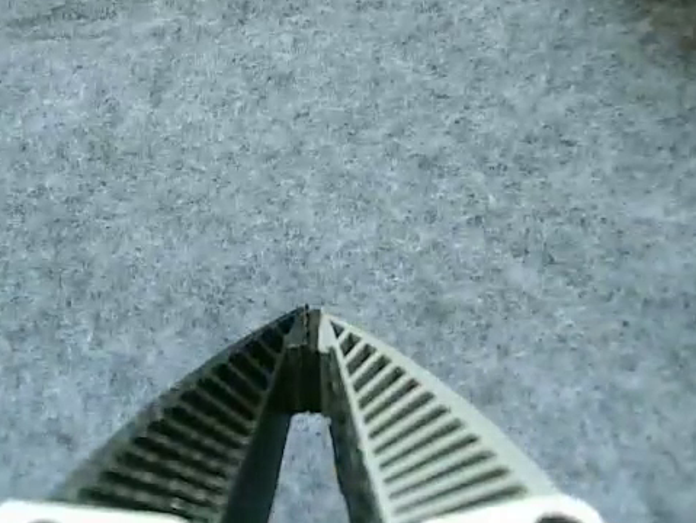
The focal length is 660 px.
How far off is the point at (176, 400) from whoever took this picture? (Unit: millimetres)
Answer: 101 mm
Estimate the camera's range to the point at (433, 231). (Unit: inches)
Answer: 5.6 in
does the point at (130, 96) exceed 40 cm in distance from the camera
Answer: No
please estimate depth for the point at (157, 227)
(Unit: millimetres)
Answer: 150 mm
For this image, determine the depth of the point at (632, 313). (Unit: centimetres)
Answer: 13.6 cm
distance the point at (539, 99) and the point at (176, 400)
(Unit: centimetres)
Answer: 9.9 cm
